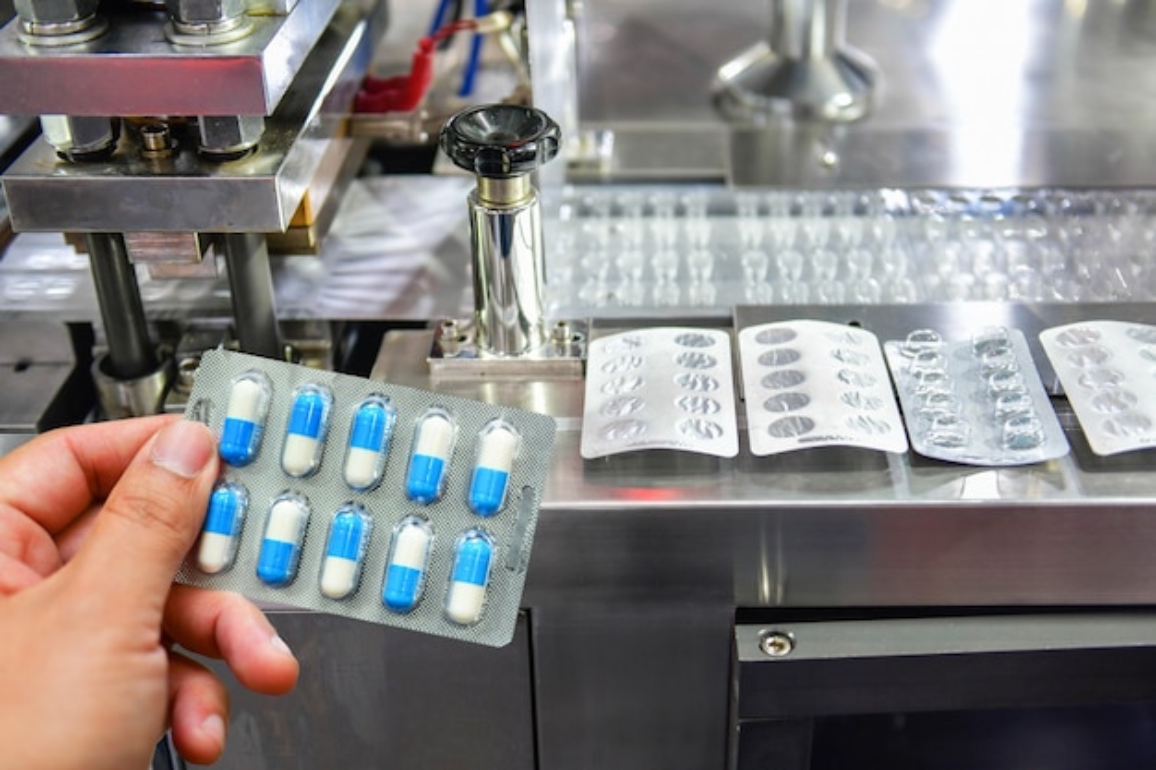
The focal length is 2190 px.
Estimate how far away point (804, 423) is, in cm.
53.7
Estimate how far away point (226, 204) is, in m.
0.54
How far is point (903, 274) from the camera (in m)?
0.62
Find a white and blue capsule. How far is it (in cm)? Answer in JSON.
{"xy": [346, 551], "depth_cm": 49.6}
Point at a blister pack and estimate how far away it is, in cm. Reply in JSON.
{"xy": [366, 497], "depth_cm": 50.2}
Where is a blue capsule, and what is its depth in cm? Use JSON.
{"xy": [283, 540], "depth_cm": 49.5}
